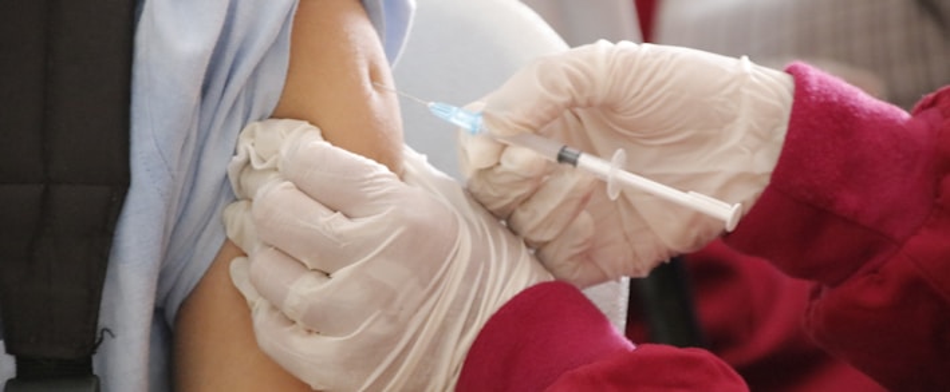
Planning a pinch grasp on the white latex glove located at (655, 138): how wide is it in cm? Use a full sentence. A grasp on the white latex glove located at (655, 138) requires a jaw opening of about 8.7 cm.
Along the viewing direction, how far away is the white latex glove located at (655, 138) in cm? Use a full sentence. The distance between the lens and the white latex glove located at (655, 138) is 58.5 cm.
